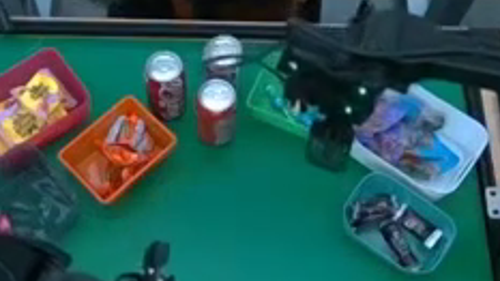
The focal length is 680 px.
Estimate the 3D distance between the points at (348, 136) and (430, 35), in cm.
20.5
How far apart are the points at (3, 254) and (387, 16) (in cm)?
49.6
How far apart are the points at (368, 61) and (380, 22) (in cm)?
4.5
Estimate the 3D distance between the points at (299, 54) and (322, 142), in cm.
13.4
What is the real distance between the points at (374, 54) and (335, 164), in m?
0.187
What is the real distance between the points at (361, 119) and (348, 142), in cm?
3.6
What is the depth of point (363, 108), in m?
0.839
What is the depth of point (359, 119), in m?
0.876
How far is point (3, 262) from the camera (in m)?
0.763
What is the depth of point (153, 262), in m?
0.839
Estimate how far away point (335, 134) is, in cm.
87.8
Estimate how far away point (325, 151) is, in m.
0.863
